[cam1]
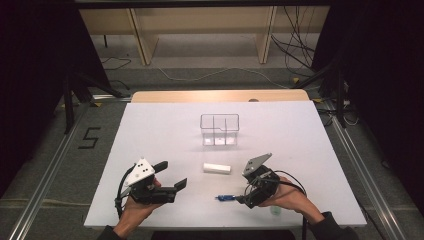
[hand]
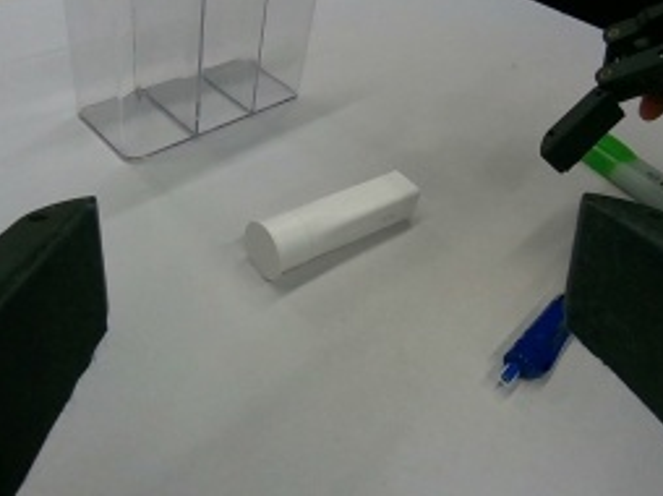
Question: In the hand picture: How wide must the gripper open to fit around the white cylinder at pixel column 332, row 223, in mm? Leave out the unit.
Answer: 24

